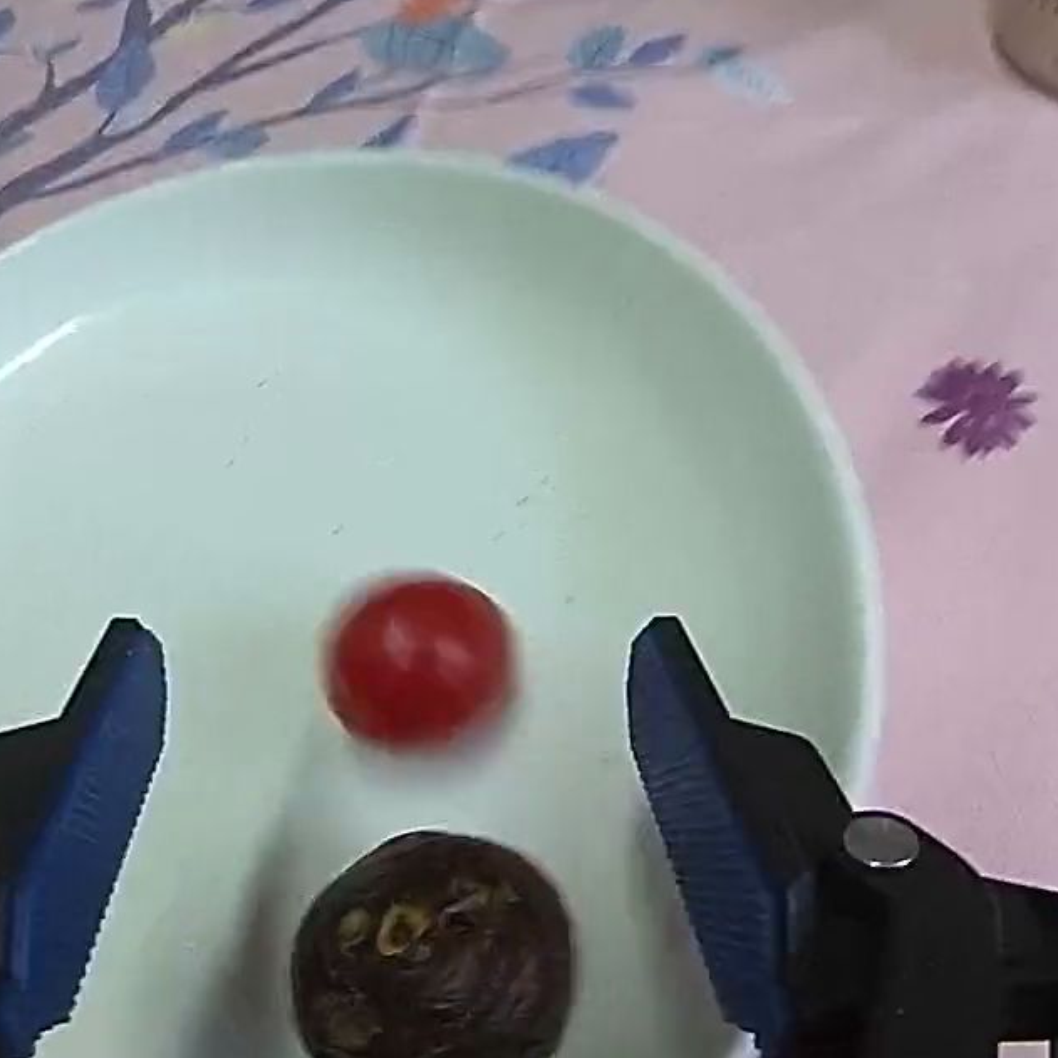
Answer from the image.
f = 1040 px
I need the width of the blurred red fruit. Answer in meters.
0.031 meters

Figure out whether the plate or the blurred red fruit is nearer the camera.
the blurred red fruit

